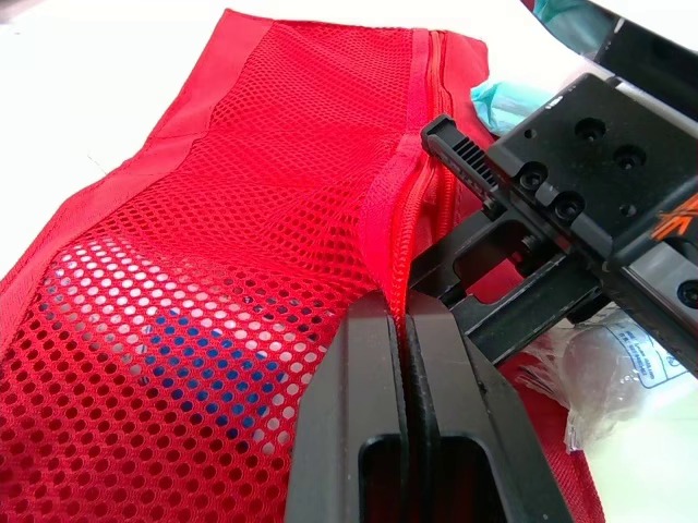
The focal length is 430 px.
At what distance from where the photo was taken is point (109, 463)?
0.295 ft

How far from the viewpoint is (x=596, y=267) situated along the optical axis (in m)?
0.10

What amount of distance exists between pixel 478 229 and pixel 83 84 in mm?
239

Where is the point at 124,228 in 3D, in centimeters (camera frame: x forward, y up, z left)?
(14.0, 1.2, 7.5)

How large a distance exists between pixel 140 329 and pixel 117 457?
0.03 meters

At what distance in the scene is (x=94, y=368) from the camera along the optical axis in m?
0.10

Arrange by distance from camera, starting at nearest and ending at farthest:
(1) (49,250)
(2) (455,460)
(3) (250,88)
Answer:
1. (2) (455,460)
2. (1) (49,250)
3. (3) (250,88)

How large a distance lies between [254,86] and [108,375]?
16.9 centimetres

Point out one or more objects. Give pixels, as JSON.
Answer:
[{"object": "mesh", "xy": [208, 361]}]

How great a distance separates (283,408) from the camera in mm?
98

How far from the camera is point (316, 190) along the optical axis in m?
0.16

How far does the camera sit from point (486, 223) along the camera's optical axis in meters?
0.12

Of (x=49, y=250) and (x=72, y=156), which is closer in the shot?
(x=49, y=250)

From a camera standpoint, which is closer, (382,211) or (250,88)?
(382,211)

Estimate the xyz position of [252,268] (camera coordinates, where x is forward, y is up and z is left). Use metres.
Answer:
(0.126, -0.001, 0.029)

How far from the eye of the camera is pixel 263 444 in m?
0.09

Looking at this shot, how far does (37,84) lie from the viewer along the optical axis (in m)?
0.23

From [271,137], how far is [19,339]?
123 millimetres
